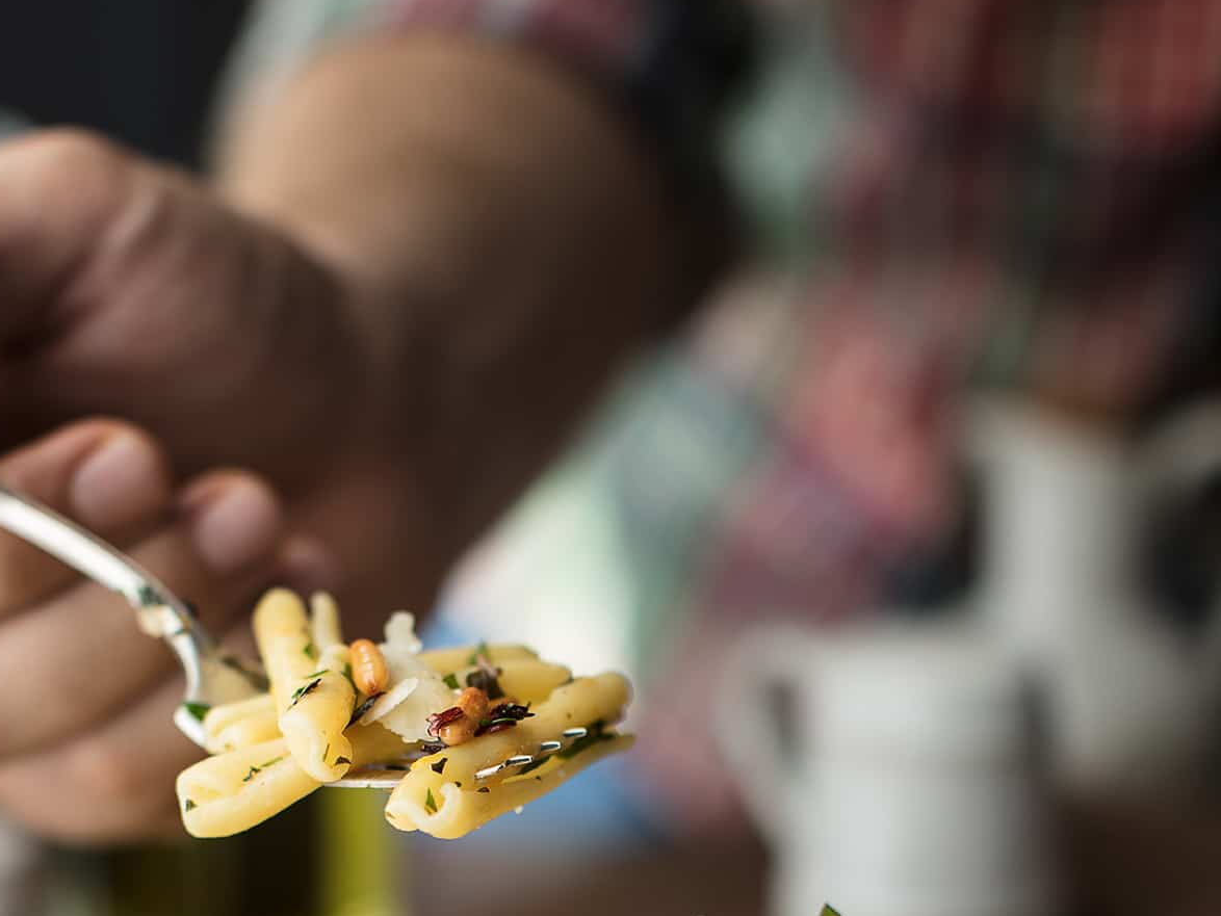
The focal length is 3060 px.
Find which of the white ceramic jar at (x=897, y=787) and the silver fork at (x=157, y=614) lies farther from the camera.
The white ceramic jar
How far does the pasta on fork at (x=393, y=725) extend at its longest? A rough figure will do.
About 59 mm
